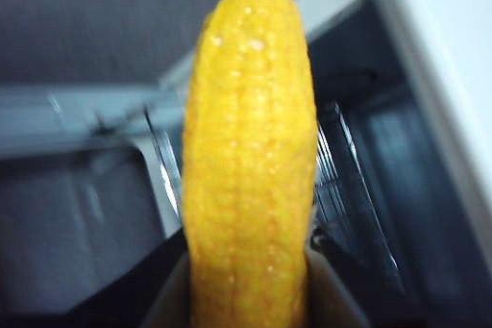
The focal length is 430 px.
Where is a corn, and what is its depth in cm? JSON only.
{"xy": [249, 153], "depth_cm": 9.6}
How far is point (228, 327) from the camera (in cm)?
9.8
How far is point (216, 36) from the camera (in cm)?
10.1
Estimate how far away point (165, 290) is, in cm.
9.1
